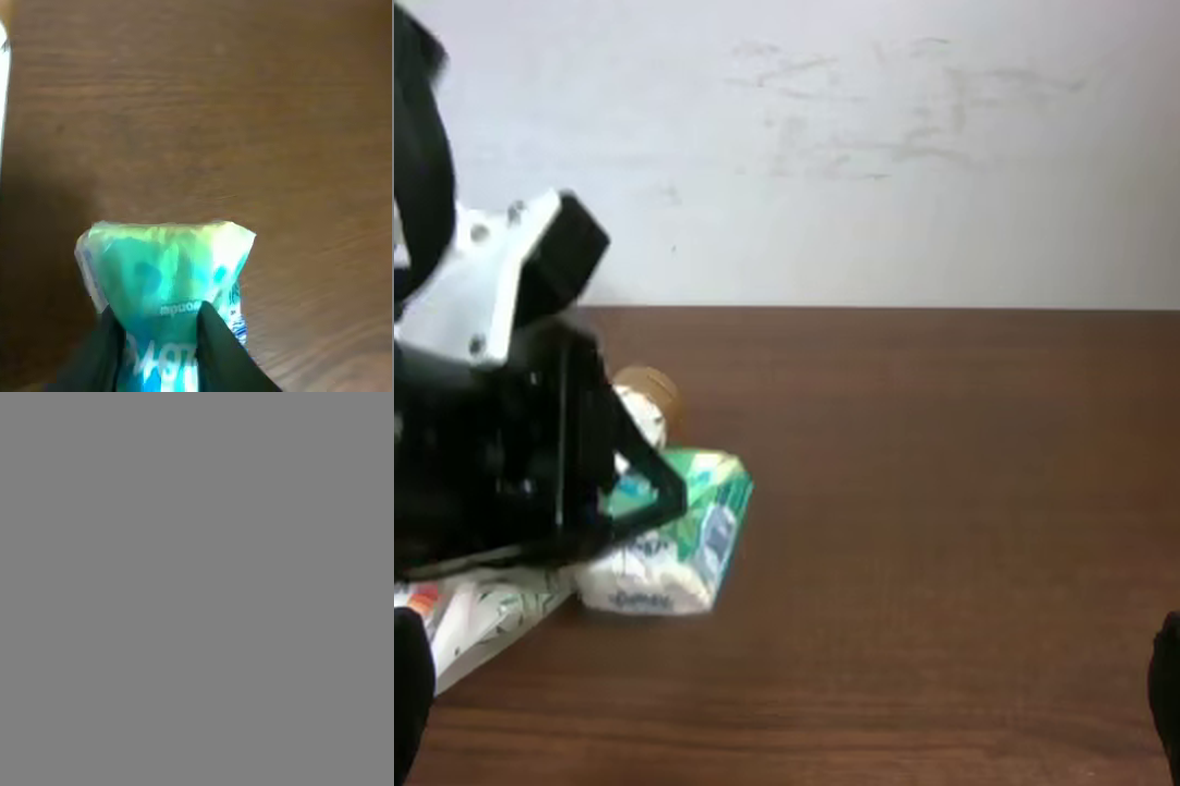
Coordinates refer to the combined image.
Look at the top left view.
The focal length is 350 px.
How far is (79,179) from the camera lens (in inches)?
6.08

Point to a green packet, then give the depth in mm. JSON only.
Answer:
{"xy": [166, 267], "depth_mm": 84}

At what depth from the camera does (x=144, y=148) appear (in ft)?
0.584

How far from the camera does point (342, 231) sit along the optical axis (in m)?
0.239

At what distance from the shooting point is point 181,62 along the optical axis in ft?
0.692

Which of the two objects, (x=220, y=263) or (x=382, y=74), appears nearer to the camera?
(x=220, y=263)

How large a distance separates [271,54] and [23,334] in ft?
0.777

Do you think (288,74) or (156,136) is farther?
(288,74)

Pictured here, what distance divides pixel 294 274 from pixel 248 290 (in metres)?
0.035

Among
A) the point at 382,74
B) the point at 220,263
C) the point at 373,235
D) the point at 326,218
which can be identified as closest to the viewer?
the point at 220,263

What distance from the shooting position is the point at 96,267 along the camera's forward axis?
8.6 centimetres

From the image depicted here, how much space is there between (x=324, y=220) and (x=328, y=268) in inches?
1.21

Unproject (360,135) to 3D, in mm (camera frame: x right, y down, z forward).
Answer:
(128, -47, 289)

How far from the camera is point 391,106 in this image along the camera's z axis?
0.332 metres

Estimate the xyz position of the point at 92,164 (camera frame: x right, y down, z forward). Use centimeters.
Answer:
(-4.8, -1.4, 16.0)

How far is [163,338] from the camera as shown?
0.080 meters

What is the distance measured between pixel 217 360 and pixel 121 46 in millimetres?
175

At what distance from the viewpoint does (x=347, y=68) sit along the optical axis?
12.29 inches
